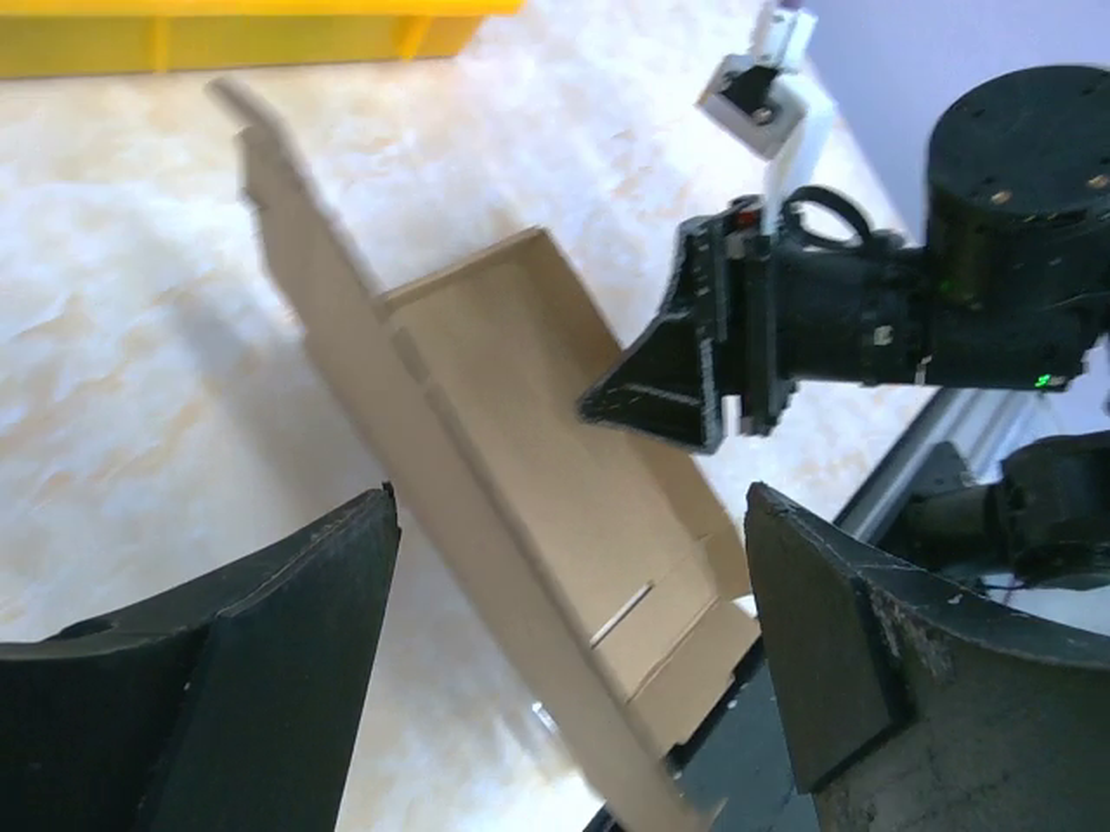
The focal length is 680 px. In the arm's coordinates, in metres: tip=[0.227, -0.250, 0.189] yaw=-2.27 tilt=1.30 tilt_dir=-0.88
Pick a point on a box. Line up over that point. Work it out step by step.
Box: at (587, 538)
Where the gripper would land: (356, 590)
Gap right in the image ~ 0.117 m
Gap up in the image ~ 0.035 m
Image right, in the arm's axes = (cos(yaw), sin(yaw)) = (cos(-2.27), sin(-2.27)) = (-0.644, -0.765)
Image up, in the arm's axes = (-sin(yaw), cos(yaw)) = (0.765, -0.644)
Move = gap right * image right + gap up * image up = 0.117 * (-0.644, -0.765) + 0.035 * (0.765, -0.644) = (-0.049, -0.112) m
Goal = tip + move = (0.227, -0.250) + (-0.049, -0.112) = (0.178, -0.362) m
Distance to move = sqrt((-0.049)**2 + (-0.112)**2) = 0.122 m
Already lined up (within 0.02 m)? 0.122 >= 0.02, so no
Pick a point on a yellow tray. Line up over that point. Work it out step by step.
Yellow tray: at (47, 35)
Where the gripper would land: (356, 590)
Gap right in the image ~ -0.149 m
Gap up in the image ~ 0.191 m
Image right, in the arm's axes = (cos(yaw), sin(yaw)) = (cos(-2.27), sin(-2.27)) = (-0.644, -0.765)
Image up, in the arm's axes = (-sin(yaw), cos(yaw)) = (0.765, -0.644)
Move = gap right * image right + gap up * image up = -0.149 * (-0.644, -0.765) + 0.191 * (0.765, -0.644) = (0.242, -0.009) m
Goal = tip + move = (0.227, -0.250) + (0.242, -0.009) = (0.469, -0.259) m
Distance to move = sqrt(0.242**2 + (-0.009)**2) = 0.242 m
Already lined up (within 0.02 m)? 0.242 >= 0.02, so no
